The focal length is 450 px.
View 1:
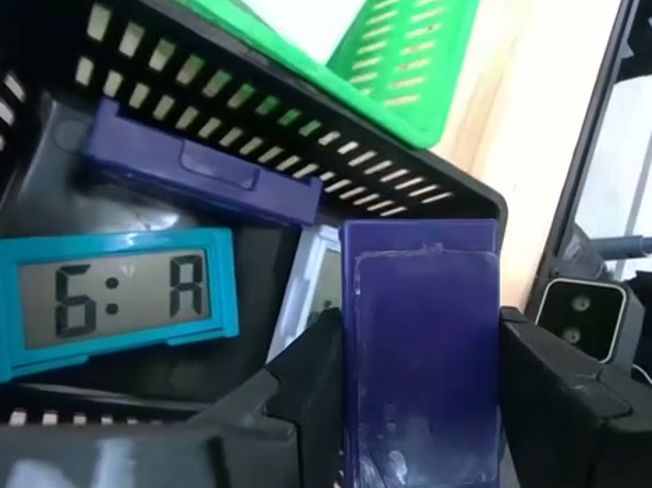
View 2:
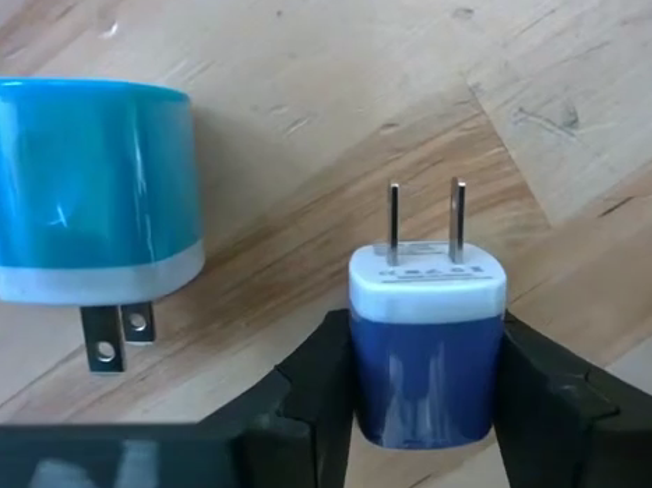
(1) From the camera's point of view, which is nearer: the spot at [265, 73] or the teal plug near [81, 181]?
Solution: teal plug near [81, 181]
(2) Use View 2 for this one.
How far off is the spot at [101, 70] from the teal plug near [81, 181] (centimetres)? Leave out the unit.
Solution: 3.4
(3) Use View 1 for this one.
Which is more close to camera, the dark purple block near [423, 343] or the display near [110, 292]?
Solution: dark purple block
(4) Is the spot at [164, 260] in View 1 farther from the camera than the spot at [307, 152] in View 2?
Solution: Yes
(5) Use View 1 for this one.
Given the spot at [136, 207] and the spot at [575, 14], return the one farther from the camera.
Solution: spot at [575, 14]
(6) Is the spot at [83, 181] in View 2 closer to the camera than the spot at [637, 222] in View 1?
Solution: Yes
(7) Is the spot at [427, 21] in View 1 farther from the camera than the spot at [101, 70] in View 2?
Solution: Yes
